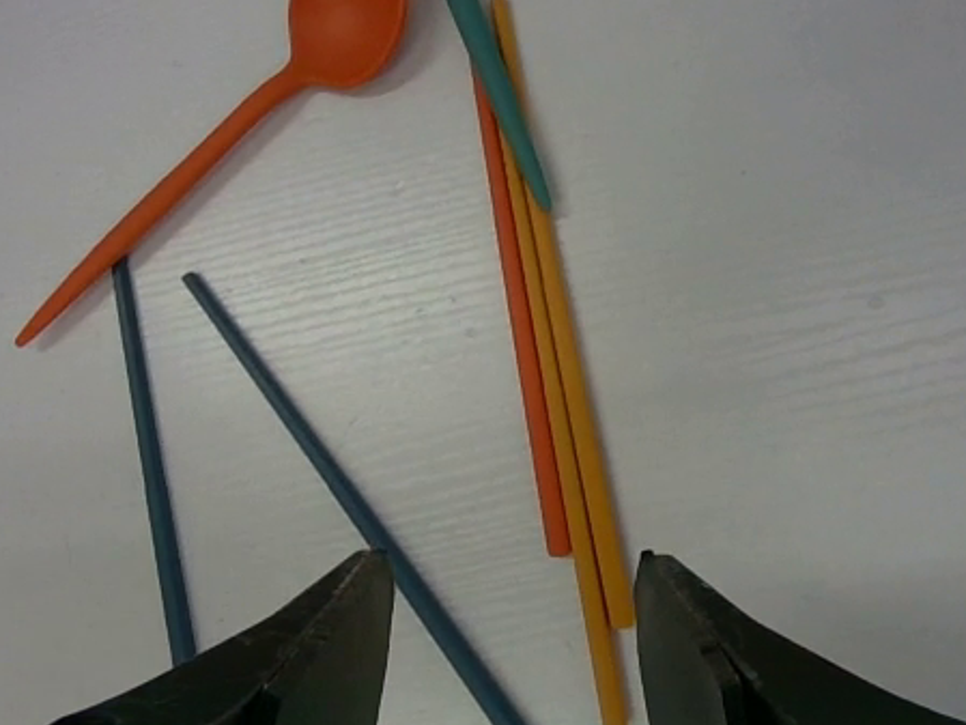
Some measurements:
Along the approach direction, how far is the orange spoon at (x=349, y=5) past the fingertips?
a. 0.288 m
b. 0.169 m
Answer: b
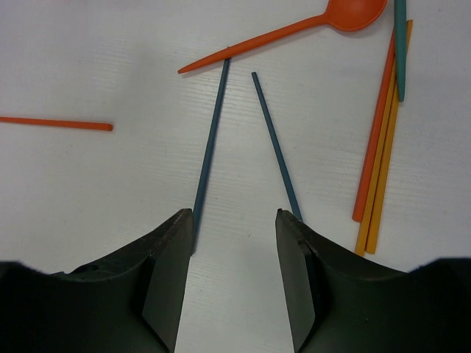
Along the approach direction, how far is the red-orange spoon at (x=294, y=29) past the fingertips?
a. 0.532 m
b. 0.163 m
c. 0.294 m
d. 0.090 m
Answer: b
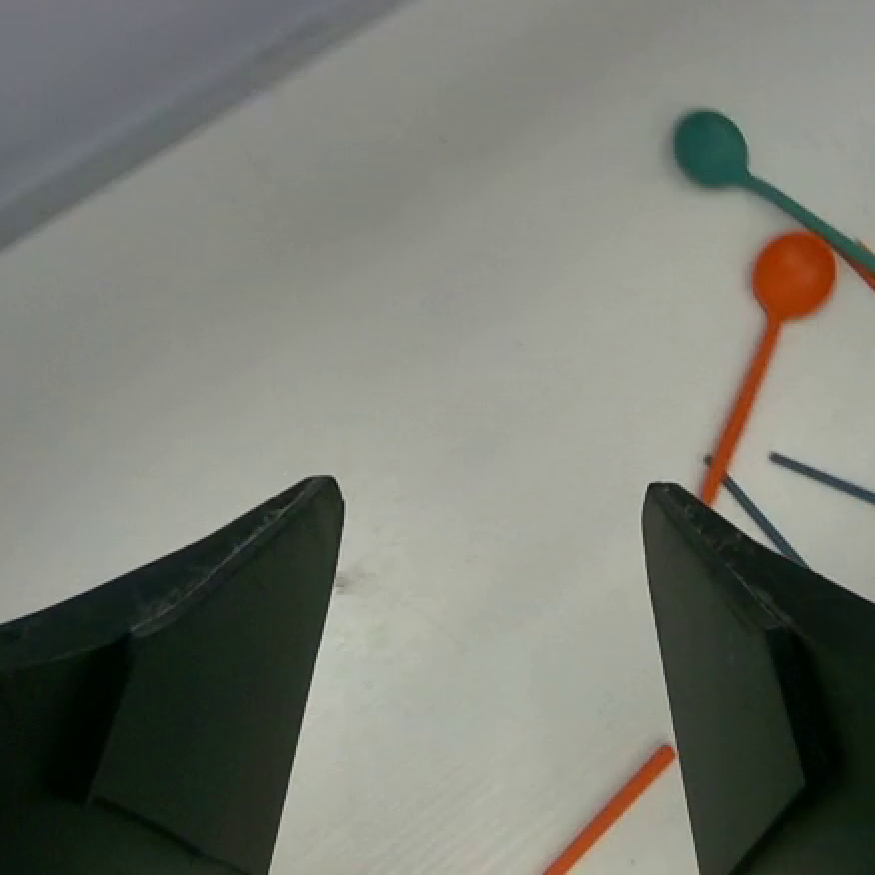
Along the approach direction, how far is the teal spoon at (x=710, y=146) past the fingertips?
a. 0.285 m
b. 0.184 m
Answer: a
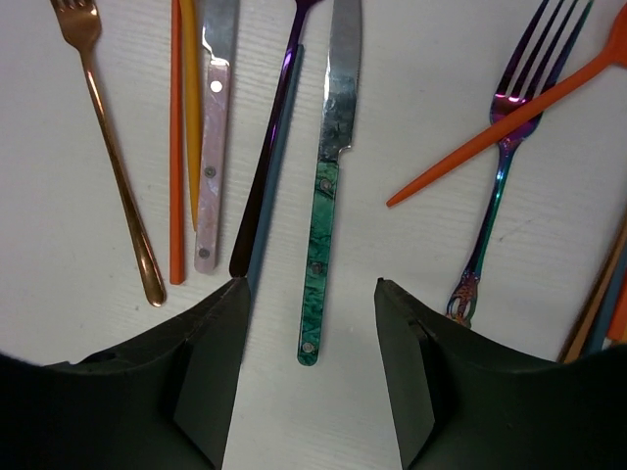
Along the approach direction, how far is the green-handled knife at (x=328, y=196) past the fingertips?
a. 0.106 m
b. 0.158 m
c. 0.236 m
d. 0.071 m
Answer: d
